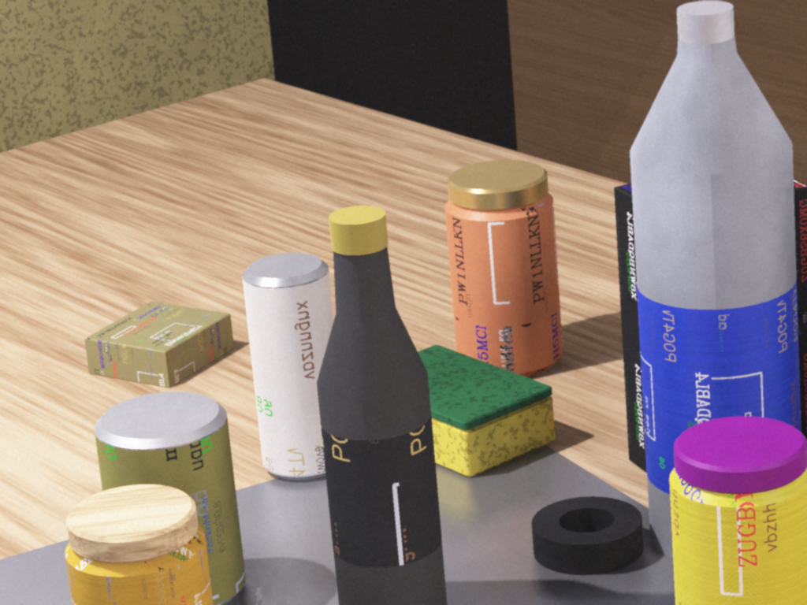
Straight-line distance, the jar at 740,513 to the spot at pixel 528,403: 1.0 ft.
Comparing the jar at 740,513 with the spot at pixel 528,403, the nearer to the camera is the jar at 740,513.
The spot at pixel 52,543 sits 5.1 ft from the camera.
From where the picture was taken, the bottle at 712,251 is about 4.6 ft away.
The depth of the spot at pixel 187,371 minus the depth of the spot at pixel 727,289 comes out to 1.3 ft.
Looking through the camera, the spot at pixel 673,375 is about 4.7 ft away.
